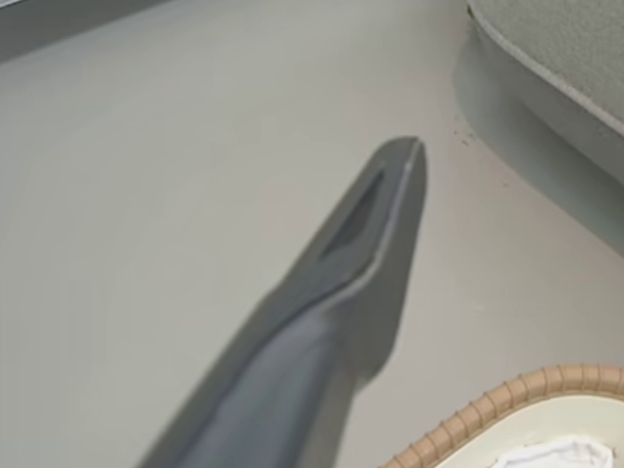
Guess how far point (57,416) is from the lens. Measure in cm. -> about 48.0 centimetres
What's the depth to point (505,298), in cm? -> about 49.8 centimetres
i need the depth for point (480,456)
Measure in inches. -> about 12.8 inches
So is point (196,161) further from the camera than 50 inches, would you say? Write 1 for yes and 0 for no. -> 0
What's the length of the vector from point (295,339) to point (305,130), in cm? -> about 51.9 centimetres
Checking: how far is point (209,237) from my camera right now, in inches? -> about 21.5 inches
